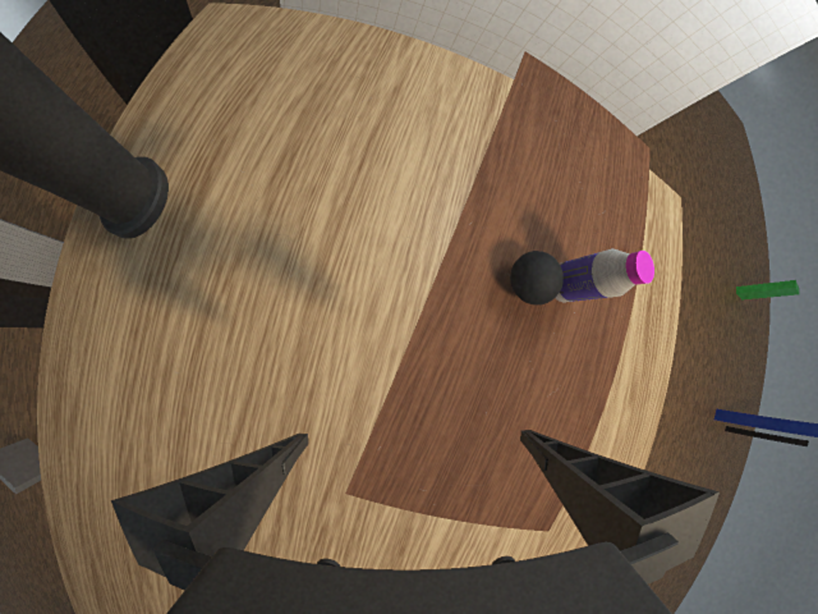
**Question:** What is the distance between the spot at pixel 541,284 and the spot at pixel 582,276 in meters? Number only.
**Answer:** 0.05

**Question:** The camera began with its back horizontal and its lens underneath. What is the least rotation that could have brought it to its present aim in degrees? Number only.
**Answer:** 13

